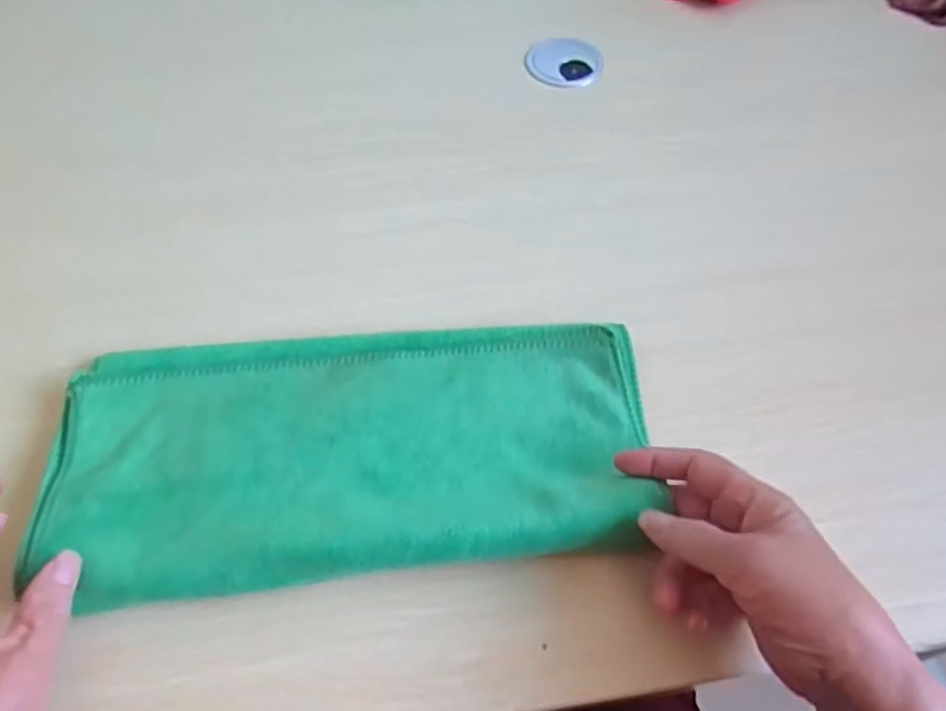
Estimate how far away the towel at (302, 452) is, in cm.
40.1
